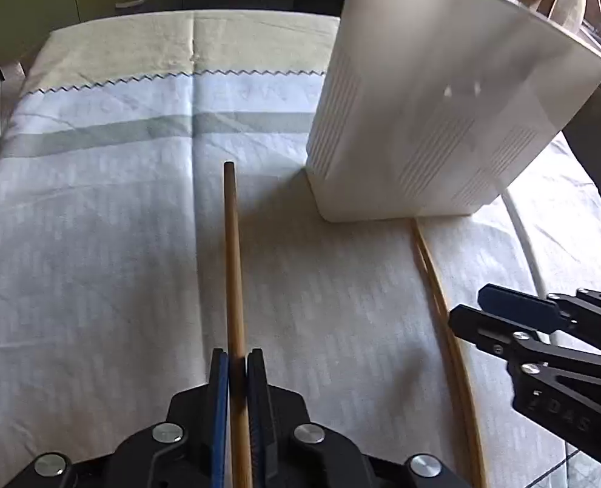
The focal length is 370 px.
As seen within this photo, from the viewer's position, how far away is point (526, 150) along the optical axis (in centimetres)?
18.8

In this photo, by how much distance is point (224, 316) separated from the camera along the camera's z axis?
0.18m

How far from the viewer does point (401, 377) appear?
189 mm

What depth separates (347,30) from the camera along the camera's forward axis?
0.480 ft

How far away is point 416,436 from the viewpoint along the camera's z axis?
0.17 m

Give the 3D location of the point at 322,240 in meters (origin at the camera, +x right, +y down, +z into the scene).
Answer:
(0.013, -0.002, 0.219)

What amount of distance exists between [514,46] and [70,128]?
0.883 ft

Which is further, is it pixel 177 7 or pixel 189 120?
pixel 177 7

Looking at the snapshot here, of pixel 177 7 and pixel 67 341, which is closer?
pixel 67 341

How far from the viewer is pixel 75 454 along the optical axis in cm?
13.1

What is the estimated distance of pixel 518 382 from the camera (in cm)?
13.1

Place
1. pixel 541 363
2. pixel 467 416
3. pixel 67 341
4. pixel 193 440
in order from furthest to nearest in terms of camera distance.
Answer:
pixel 467 416
pixel 67 341
pixel 541 363
pixel 193 440

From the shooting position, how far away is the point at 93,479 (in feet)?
0.18

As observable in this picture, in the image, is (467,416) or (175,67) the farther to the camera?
(175,67)

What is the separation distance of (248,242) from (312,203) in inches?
1.95

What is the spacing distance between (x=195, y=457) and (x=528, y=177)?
0.36 meters

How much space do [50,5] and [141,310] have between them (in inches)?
62.72

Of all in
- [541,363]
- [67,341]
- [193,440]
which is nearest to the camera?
[193,440]

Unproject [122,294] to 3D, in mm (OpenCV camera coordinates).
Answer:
(-91, 26, 176)

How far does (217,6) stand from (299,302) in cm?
181.6

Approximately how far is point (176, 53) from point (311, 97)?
124 millimetres

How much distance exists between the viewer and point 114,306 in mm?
171

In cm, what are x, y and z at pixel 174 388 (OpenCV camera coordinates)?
(-5.8, 6.9, 16.0)
